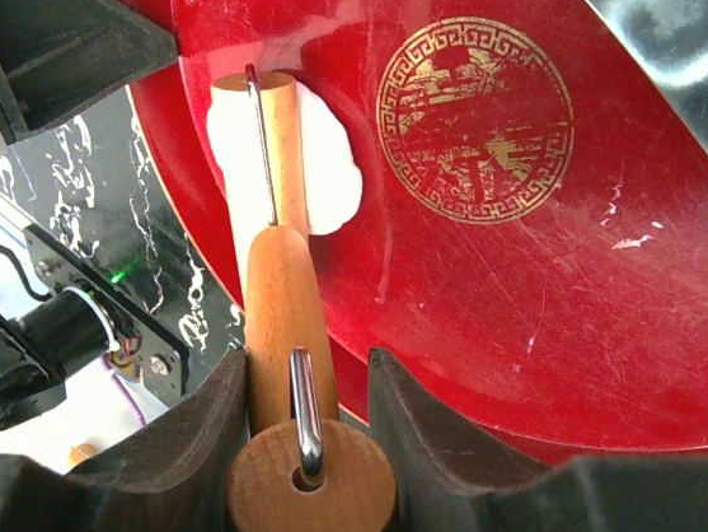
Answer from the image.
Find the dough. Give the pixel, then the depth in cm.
(332, 168), 22.2 cm
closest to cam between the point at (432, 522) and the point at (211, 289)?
the point at (432, 522)
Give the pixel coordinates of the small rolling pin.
(284, 294)
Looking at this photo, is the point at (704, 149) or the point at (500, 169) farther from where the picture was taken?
the point at (500, 169)
